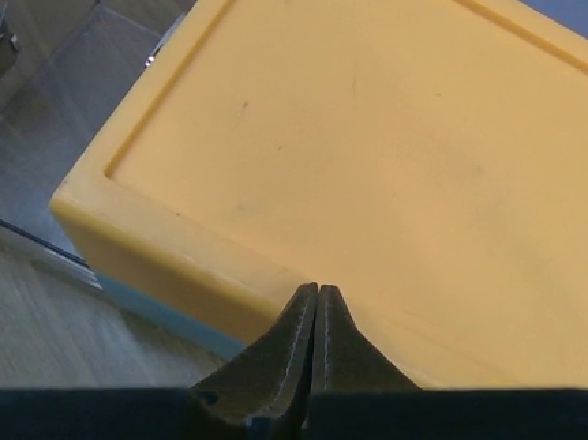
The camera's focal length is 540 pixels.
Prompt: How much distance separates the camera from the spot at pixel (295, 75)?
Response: I'd estimate 7.3 in.

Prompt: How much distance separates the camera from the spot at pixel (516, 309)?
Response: I'd estimate 6.6 in.

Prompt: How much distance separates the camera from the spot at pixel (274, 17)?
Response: I'd estimate 7.6 in.

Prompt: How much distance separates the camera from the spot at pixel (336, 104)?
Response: I'd estimate 7.2 in.

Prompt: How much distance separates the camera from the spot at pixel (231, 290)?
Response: I'd estimate 6.1 in.

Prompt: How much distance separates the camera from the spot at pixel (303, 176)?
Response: I'd estimate 6.8 in.

